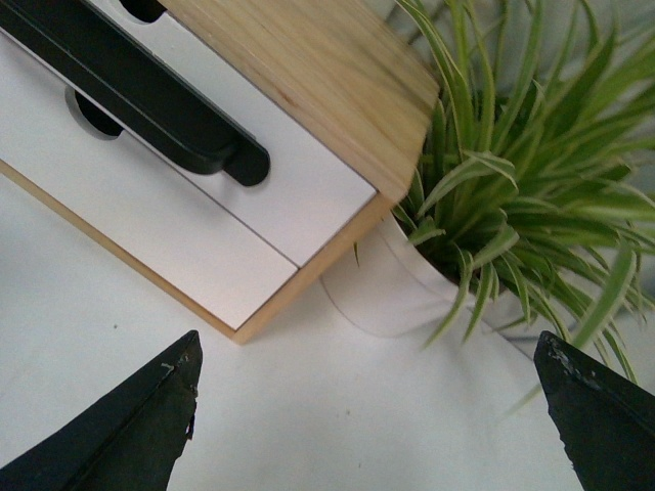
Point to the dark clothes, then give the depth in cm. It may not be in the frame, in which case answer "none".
none

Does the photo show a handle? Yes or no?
Yes.

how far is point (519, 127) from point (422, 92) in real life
8.8 centimetres.

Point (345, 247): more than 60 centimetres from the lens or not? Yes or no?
No.

